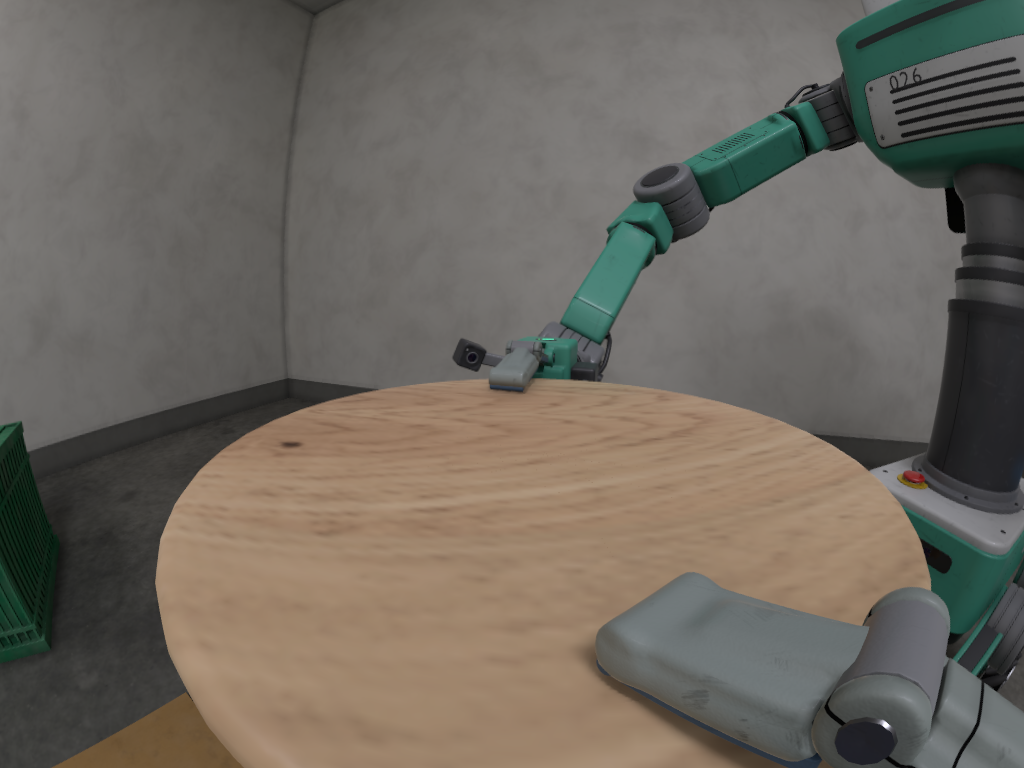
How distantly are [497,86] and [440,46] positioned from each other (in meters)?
0.453

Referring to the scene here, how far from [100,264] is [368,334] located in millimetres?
1391

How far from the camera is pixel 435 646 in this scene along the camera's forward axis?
0.214 feet

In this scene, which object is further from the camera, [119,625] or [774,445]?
[119,625]

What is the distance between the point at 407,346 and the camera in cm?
192.2

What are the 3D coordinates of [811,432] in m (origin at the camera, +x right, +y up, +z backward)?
(1.209, -0.196, -1.364)

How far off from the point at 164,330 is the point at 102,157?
2.909 feet

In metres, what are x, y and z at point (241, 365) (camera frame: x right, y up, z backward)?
(-1.478, 0.101, -1.932)

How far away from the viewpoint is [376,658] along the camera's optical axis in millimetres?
60

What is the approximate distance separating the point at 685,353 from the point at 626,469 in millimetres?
1494

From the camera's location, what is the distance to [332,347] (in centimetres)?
209.5

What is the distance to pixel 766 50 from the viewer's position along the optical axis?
1.093 metres

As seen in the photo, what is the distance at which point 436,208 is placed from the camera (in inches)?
68.42

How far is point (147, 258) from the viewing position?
1.306 meters

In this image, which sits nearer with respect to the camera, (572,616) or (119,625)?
(572,616)

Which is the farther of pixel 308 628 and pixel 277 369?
pixel 277 369

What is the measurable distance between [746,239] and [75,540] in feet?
7.967

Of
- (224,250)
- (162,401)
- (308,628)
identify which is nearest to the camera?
(308,628)

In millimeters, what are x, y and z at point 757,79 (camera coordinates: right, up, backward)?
(995, 1234, -1149)

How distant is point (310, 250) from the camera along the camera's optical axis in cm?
203.9

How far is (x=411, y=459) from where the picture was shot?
0.515ft

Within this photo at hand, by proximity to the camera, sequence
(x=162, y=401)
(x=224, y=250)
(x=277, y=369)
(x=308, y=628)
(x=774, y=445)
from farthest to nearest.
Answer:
(x=277, y=369) > (x=224, y=250) > (x=162, y=401) > (x=774, y=445) > (x=308, y=628)

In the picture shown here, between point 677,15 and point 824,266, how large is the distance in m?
1.238
